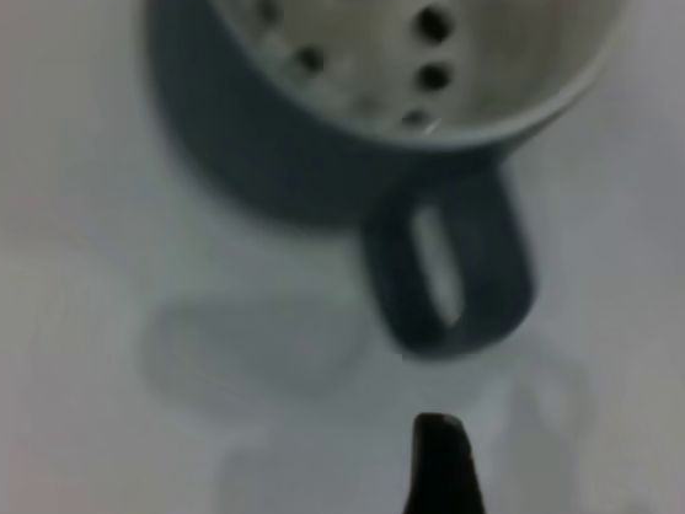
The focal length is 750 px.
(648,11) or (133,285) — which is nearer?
(133,285)

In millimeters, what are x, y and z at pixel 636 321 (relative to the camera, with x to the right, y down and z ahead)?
(93, 20, 242)

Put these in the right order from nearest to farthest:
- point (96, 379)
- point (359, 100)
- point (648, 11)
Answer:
1. point (96, 379)
2. point (359, 100)
3. point (648, 11)

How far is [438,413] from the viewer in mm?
222

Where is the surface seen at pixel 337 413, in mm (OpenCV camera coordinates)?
(-1, 45, 214)

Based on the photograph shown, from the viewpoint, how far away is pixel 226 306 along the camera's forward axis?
0.680ft

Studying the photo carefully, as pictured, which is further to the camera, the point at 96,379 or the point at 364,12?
the point at 364,12

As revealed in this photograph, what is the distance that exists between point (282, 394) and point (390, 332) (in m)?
0.036

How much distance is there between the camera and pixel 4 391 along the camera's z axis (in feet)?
0.625

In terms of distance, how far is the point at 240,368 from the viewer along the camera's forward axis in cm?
20.7

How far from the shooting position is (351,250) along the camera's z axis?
0.218 m

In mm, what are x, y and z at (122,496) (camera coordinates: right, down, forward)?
(-58, 63, 196)

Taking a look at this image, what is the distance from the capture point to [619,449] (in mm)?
237

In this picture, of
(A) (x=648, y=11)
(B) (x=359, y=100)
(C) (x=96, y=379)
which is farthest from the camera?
(A) (x=648, y=11)

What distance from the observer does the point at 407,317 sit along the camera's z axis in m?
0.221

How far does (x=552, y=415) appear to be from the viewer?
23.2 centimetres

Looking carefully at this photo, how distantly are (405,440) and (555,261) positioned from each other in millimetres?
73

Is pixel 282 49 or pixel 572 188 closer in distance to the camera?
pixel 282 49

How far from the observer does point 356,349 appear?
0.216m

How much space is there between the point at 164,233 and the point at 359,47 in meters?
0.079

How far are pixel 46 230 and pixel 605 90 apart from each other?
17.5 centimetres

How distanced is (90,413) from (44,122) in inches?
3.07

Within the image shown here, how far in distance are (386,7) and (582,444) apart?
14.5 centimetres
